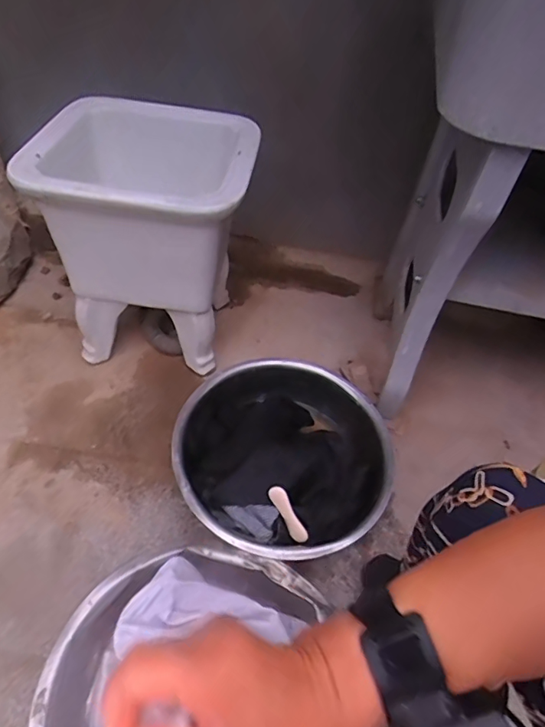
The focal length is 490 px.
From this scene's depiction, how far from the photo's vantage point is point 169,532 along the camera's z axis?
0.765 m

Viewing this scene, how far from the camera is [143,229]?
2.245 ft

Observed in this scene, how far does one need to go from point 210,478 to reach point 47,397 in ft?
1.262

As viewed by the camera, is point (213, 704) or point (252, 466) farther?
point (252, 466)

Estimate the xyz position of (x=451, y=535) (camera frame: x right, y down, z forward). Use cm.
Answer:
(13.3, 12.7, 36.2)

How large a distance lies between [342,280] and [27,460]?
76.9 centimetres

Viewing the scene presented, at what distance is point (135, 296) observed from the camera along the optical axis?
806 millimetres

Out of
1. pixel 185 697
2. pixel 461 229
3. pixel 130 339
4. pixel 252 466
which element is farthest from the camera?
pixel 130 339

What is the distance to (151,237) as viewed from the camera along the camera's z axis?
69.6 centimetres

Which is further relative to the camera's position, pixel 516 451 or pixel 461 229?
pixel 516 451

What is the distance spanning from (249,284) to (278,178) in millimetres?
334

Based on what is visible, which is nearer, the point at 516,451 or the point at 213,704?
the point at 213,704

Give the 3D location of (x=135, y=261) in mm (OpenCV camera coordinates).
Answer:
(-206, -153, 737)

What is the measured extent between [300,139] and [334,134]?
10.7cm

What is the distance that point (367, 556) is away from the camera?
30.48 inches

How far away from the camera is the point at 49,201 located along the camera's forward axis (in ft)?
2.174

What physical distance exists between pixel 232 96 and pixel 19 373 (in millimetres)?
786

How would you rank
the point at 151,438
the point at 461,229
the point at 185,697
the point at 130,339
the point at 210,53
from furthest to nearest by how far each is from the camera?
the point at 210,53 → the point at 130,339 → the point at 151,438 → the point at 461,229 → the point at 185,697

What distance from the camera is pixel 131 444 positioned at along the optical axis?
861 mm

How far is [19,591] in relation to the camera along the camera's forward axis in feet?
2.272

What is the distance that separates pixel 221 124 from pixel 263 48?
1.094 feet

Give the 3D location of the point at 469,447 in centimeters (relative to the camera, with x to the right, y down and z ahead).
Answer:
(35.9, 15.3, 89.0)

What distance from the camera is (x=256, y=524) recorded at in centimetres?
68.2
